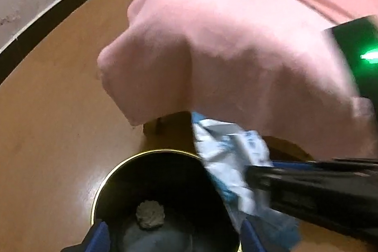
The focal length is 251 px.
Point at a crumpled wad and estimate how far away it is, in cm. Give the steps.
Pixel: (149, 215)
Edges: (135, 214), (165, 214)
Size in pixels = 165 - 135 = 30 px
True size ≈ 6.6 cm
Distance from the camera = focal length × true size / size in pixels = 251 × 6.6 / 30 = 55.2 cm
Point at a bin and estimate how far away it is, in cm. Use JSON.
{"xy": [170, 221], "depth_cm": 55.6}
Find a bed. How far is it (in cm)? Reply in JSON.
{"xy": [252, 37], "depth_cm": 30.0}
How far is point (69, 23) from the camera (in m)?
0.902
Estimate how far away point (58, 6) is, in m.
0.834
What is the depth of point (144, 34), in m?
0.316
